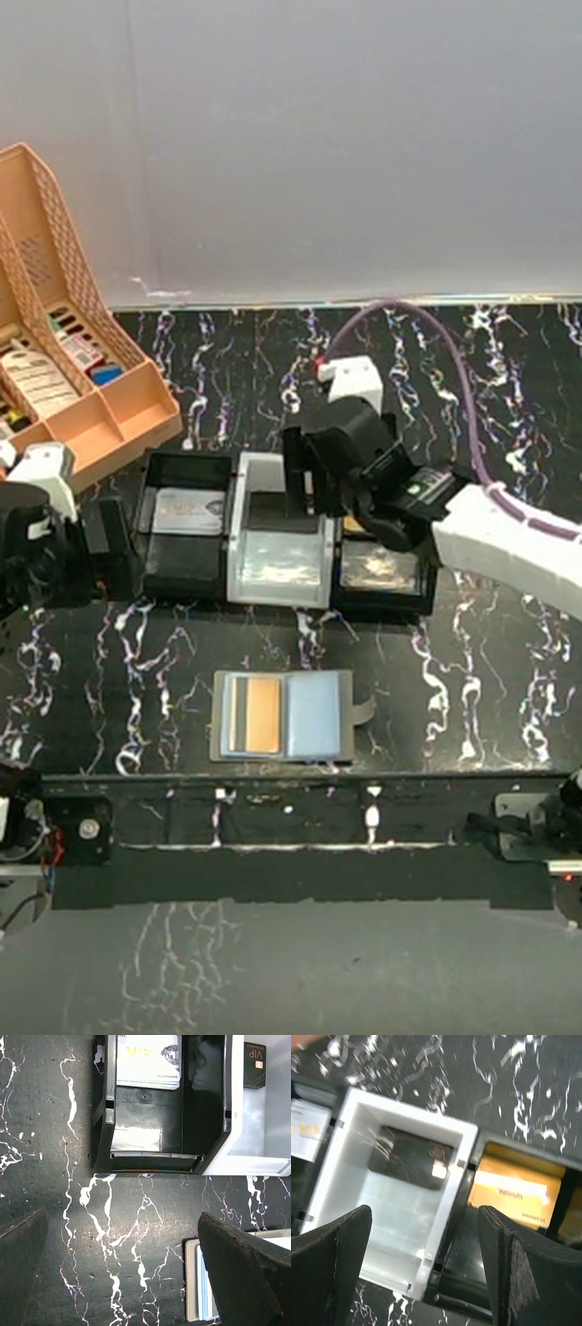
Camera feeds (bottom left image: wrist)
Question: What's the z-distance of the pale card at x=149, y=1057 from the camera?
Answer: 28.4 centimeters

Question: Depth to the spot at x=282, y=1264, please.
Answer: 7.4 centimeters

Question: From the camera, how far is the spot at x=110, y=1304?
Answer: 28.8 centimeters

Question: How far does the spot at x=136, y=1112 lie from the point of view of this shot?
Answer: 29.1 centimeters

Question: From the viewpoint of this shot, is the spot at x=263, y=1195 under 20 centimeters away?
Answer: nope

